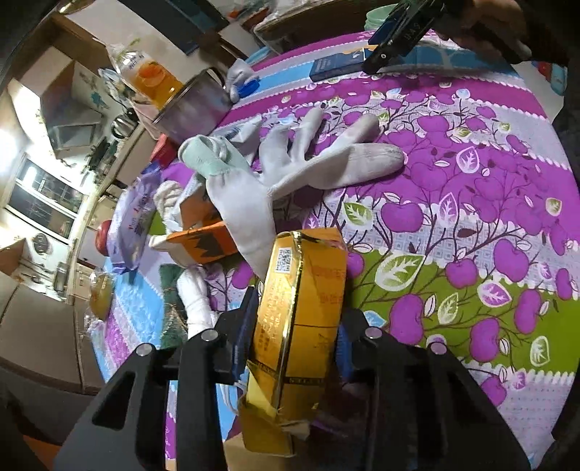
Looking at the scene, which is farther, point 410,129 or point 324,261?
point 410,129

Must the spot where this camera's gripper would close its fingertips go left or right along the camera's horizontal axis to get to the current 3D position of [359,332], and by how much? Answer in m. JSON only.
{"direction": "right", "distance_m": 0.027}

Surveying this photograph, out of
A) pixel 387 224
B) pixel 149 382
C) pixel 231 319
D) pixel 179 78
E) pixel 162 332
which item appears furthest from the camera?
pixel 179 78

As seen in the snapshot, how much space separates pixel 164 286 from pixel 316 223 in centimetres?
15.7

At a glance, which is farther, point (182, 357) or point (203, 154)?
point (203, 154)

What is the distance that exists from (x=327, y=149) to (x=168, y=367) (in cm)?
16.7

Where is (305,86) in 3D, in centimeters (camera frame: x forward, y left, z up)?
(24.3, -1.6, 20.4)

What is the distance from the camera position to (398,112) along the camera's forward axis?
15.2 cm

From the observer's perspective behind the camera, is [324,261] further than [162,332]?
No

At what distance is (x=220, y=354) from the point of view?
6.9cm

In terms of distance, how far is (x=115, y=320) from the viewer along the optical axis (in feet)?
0.951

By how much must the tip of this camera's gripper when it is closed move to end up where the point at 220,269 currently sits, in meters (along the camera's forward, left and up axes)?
(0.054, 0.063, 0.009)

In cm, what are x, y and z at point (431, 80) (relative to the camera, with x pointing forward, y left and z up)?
(14.6, -13.8, 16.0)

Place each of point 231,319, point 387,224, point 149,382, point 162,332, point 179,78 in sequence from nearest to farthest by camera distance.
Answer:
point 149,382
point 231,319
point 387,224
point 162,332
point 179,78

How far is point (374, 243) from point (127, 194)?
0.377 meters

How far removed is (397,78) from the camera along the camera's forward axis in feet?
0.554

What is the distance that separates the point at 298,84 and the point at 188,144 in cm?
20.3

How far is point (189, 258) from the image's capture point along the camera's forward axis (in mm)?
172

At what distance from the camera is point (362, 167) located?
0.134 meters

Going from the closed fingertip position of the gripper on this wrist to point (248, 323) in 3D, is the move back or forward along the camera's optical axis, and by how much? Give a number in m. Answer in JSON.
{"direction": "back", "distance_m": 0.042}

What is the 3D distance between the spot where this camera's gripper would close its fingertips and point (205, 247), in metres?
0.079

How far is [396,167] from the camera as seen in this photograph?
129mm

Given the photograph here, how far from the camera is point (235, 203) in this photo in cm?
12.1

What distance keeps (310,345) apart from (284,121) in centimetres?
22.8

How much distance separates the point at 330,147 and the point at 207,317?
159mm

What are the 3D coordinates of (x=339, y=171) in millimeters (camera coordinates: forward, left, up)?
(143, -31, 46)

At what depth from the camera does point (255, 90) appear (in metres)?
0.320
